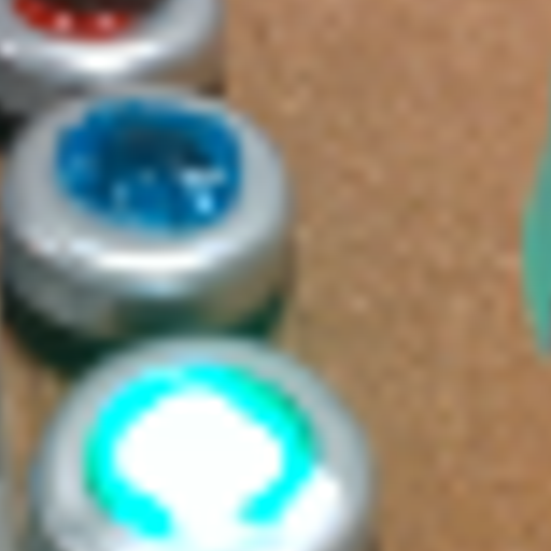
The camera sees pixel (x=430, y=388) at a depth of 35.2 cm.
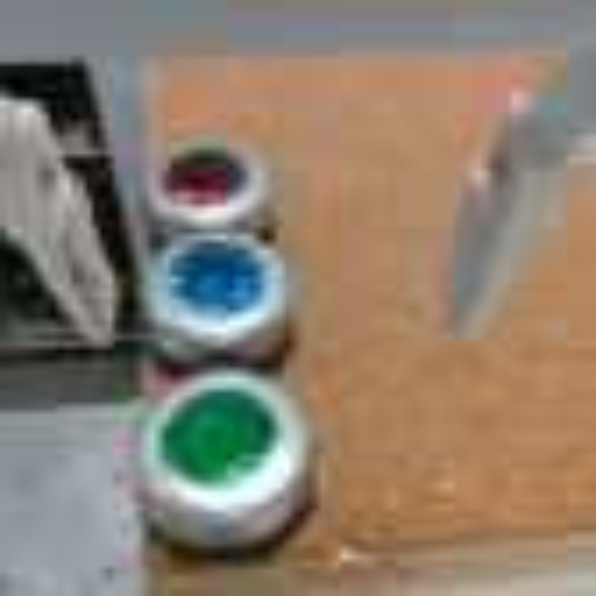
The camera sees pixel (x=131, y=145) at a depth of 119.8 cm.
